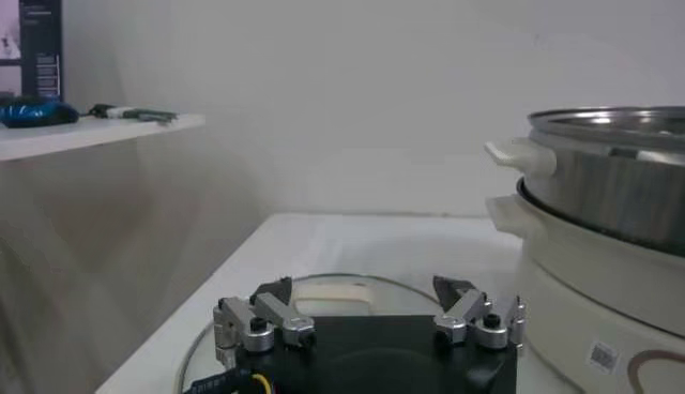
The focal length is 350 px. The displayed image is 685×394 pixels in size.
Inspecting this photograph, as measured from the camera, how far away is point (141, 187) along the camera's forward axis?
80.6 centimetres

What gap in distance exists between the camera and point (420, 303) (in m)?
0.41

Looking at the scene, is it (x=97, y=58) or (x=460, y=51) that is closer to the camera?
(x=460, y=51)

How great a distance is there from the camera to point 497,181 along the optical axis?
0.67 metres

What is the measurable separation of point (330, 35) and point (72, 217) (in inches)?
30.03

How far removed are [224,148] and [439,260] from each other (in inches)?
19.39

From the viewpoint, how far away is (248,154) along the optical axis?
740 mm

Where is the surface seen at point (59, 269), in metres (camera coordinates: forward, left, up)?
(0.921, 0.746, -0.175)

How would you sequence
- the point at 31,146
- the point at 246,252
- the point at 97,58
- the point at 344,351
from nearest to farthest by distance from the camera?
the point at 344,351, the point at 31,146, the point at 246,252, the point at 97,58

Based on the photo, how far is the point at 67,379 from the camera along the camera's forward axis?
1.05m

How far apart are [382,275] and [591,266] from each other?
27.3cm

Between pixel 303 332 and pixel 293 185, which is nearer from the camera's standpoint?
pixel 303 332

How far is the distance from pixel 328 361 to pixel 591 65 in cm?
67.9

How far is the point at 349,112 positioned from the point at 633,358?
0.55 metres

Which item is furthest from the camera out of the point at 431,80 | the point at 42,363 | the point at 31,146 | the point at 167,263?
the point at 42,363

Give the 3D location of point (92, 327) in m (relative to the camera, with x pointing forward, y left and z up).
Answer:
(0.965, 0.690, -0.342)

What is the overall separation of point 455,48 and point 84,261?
1.00 m

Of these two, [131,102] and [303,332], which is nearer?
[303,332]

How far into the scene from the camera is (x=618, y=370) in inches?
9.83

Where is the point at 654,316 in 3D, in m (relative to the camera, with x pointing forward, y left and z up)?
(0.229, -0.204, -0.074)

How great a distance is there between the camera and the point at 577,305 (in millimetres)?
272

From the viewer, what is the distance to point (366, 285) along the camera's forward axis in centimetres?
46.0

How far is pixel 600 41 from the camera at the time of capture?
575 mm
